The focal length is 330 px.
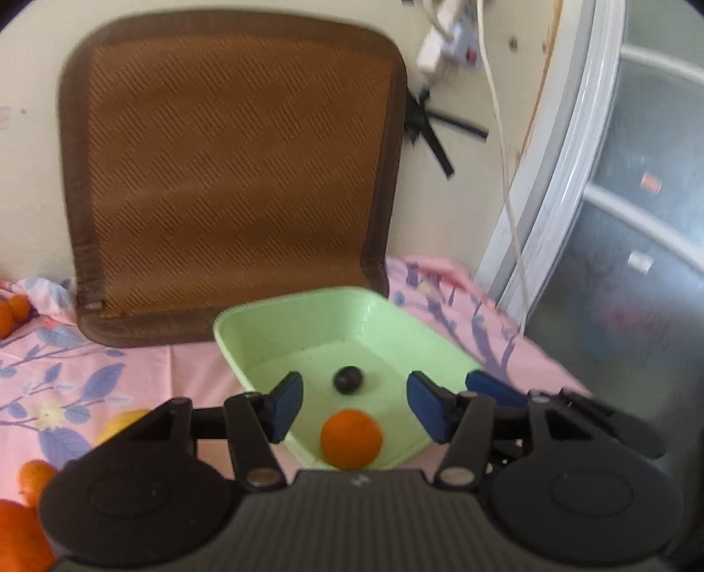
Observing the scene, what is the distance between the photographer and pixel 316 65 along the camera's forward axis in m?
0.267

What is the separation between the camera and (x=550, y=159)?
0.461 meters

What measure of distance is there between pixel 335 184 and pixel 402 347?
19.4 cm

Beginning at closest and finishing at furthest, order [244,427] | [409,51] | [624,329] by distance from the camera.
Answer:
[244,427], [409,51], [624,329]

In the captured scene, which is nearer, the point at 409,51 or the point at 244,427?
the point at 244,427

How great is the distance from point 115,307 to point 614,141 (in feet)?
2.325

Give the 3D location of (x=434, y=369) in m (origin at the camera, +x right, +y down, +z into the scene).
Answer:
(0.067, 0.060, 0.285)

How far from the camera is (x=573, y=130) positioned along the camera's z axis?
41.5cm

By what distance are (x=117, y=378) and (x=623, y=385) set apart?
63.4 centimetres

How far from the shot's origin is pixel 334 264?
411 mm

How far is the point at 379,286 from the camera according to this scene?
42.9 centimetres

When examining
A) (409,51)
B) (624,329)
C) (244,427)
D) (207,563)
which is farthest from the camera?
(624,329)

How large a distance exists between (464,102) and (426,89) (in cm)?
8.0

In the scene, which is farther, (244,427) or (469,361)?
(469,361)

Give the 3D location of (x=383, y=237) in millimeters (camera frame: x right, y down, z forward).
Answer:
(30, -85, 424)

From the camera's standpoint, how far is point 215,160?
28.2 centimetres

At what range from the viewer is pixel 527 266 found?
0.518 m

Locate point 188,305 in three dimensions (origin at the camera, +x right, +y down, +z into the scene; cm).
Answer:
(-17.7, 0.3, 30.7)

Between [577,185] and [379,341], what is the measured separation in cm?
41.0

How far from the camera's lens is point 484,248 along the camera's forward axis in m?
0.579

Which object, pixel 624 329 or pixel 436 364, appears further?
pixel 624 329

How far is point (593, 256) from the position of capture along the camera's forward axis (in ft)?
1.367

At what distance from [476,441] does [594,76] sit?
61.8 cm
